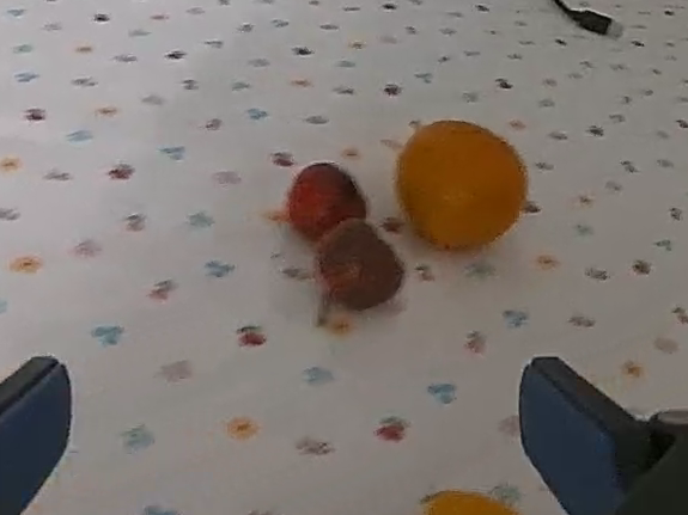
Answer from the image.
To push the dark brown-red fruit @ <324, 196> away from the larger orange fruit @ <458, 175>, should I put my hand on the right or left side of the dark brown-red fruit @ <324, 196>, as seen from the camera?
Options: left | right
right
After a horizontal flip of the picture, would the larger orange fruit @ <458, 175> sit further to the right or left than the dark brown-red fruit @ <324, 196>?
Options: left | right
left
